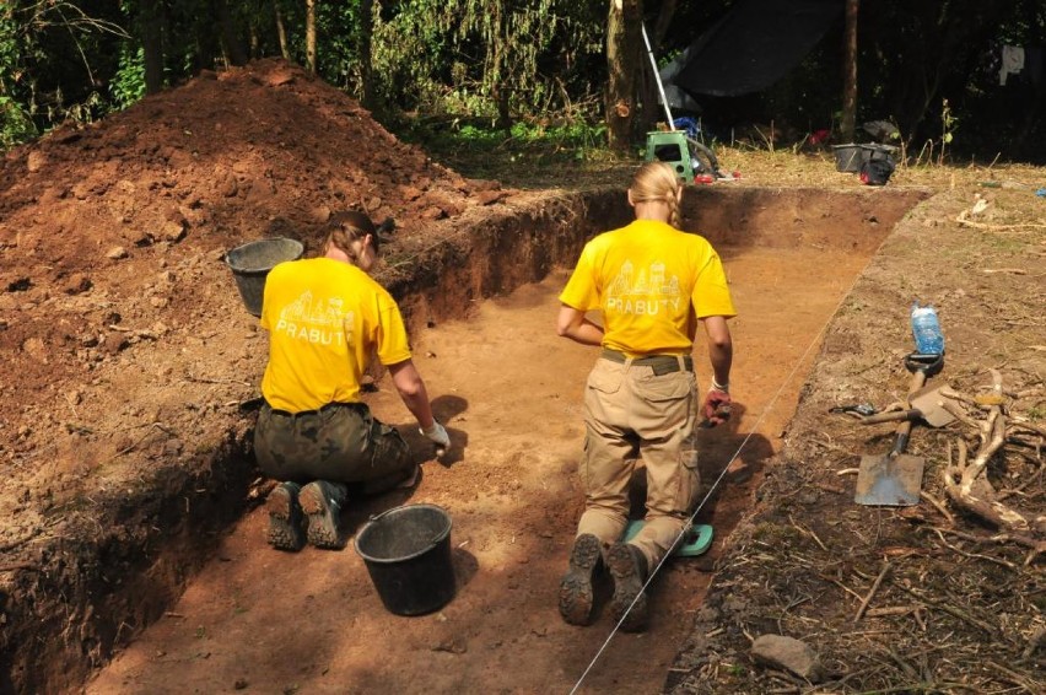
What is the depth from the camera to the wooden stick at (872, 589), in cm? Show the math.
Edge pixels: (889, 561), (854, 622)
True size across the view ≈ 25.2 cm
Size in the image = √((889 − 854)² + (622 − 561)²) = 70 px
Focal length ≈ 1000 px
Depth = focal length × true size ÷ size in the image = 1000 × 25.2 ÷ 70 = 360.0 cm
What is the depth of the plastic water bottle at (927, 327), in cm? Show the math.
Edge pixels: (923, 306), (931, 355)
True size across the view ≈ 28.8 cm
Size in the image = √((931 − 923)² + (355 − 306)²) = 50 px
Depth = focal length × true size ÷ size in the image = 1000 × 28.8 ÷ 50 = 576.0 cm
